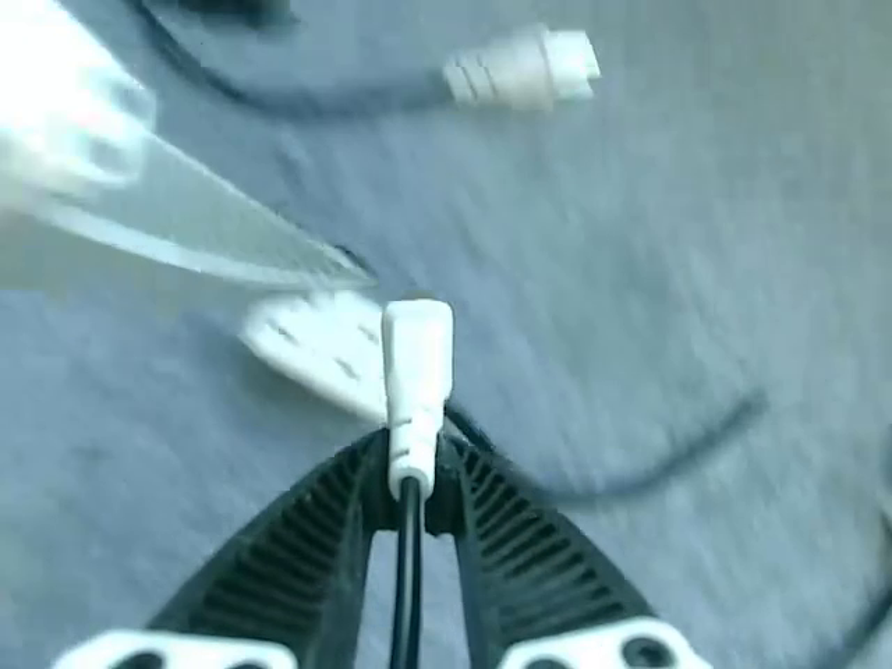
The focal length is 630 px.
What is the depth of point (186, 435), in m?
0.185
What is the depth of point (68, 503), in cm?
17.6
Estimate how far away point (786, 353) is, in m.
0.212
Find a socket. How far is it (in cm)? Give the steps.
Location: (308, 346)
Edges: (305, 386), (354, 292)
Size in the image = sqrt((354 - 305)^2 + (386 - 292)^2) = 106 px
Physical size: about 3.1 cm
Distance = focal length * physical size / size in the image = 630 * 3.1 / 106 = 18.4 cm
